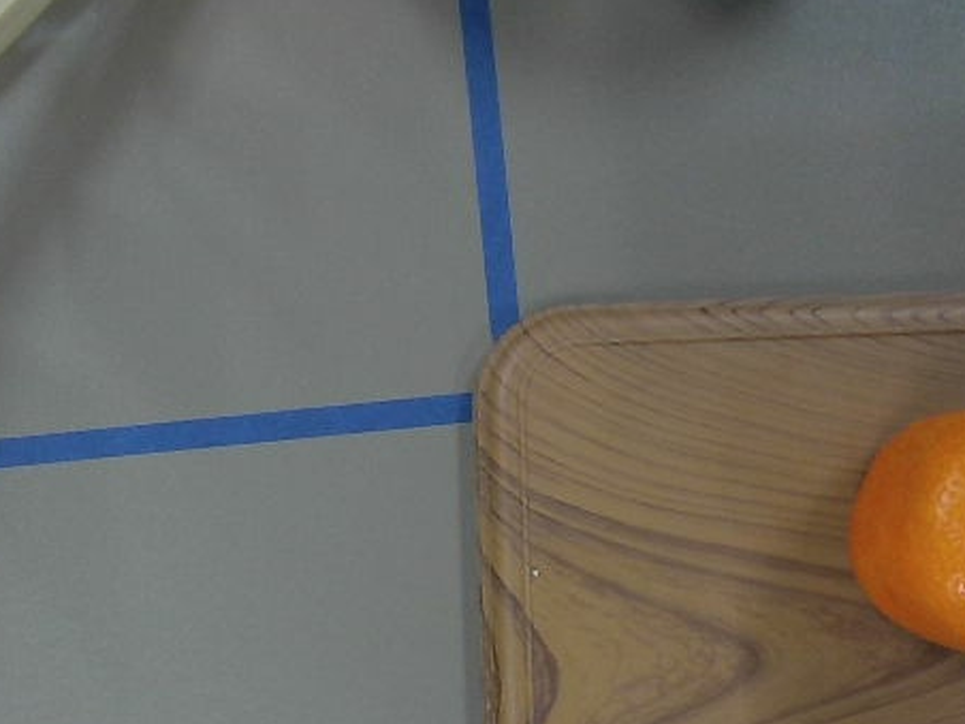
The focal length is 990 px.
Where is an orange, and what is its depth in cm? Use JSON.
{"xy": [940, 507], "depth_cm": 26.8}
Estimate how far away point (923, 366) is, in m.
0.313
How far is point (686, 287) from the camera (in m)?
0.330
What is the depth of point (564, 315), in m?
0.323
